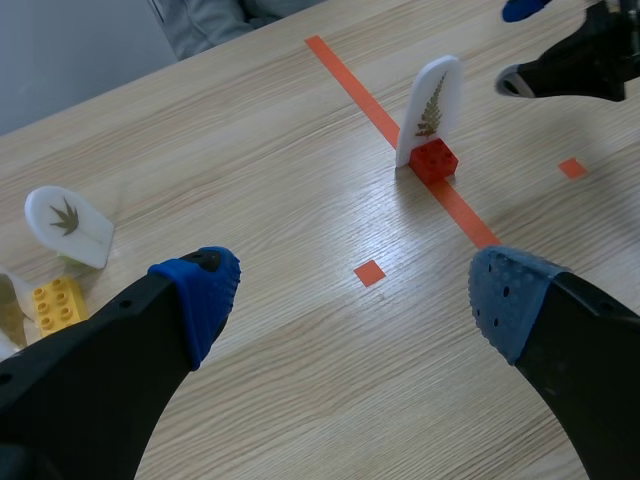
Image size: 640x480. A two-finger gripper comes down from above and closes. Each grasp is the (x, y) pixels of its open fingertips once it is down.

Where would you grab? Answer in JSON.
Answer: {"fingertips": [[47, 259], [74, 185]]}

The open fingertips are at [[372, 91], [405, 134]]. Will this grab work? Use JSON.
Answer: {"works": false, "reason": "misses"}

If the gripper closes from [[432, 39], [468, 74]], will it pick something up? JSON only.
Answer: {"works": false, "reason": "misses"}

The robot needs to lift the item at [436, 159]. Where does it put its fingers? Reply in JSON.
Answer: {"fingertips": [[390, 101], [477, 82]]}

